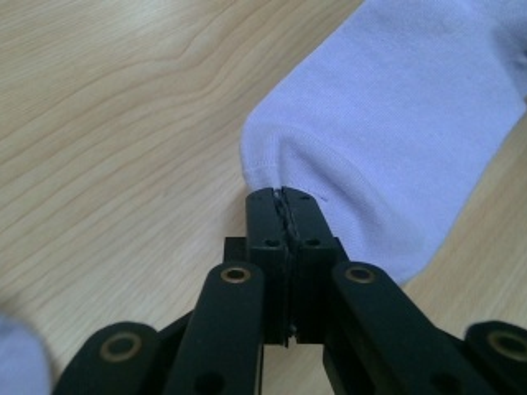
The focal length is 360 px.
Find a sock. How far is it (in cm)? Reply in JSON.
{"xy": [377, 130], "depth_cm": 13.1}
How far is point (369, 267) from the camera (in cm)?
7.4
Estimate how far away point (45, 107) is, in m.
0.171
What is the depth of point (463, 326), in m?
0.149
